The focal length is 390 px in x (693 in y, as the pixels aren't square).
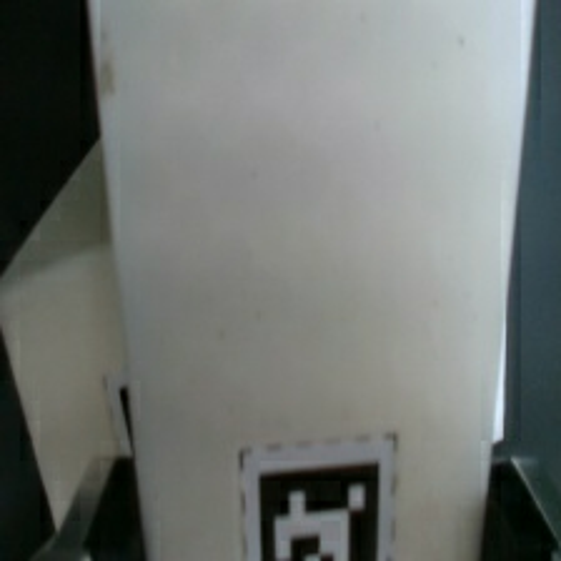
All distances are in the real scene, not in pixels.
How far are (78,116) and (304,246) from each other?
0.183 metres

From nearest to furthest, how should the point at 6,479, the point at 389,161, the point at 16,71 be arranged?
the point at 389,161 → the point at 16,71 → the point at 6,479

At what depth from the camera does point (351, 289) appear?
6.5cm

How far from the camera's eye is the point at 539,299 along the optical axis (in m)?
0.276

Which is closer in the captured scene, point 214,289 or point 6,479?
point 214,289

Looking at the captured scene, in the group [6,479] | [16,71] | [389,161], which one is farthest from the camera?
[6,479]

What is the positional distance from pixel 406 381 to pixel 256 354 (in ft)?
0.085

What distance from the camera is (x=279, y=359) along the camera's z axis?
0.218ft

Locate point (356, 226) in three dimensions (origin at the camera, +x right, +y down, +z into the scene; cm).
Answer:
(1.1, -0.4, 6.3)

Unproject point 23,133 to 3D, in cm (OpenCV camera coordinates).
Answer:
(-13.3, -4.1, 20.2)

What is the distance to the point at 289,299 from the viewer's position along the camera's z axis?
65mm

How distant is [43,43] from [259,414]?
187 millimetres

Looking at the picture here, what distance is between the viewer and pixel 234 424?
0.068m

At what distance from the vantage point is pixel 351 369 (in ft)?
0.221

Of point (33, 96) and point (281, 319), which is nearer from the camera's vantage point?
point (281, 319)

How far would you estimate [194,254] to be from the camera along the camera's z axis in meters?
0.063

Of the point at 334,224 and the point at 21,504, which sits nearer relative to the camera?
the point at 334,224

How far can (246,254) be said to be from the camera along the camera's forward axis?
0.063 m

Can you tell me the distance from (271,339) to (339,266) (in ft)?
0.043

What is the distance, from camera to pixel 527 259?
267 millimetres

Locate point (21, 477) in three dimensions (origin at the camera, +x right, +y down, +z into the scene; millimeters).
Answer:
(-157, 67, 236)

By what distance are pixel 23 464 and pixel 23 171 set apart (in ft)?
0.326
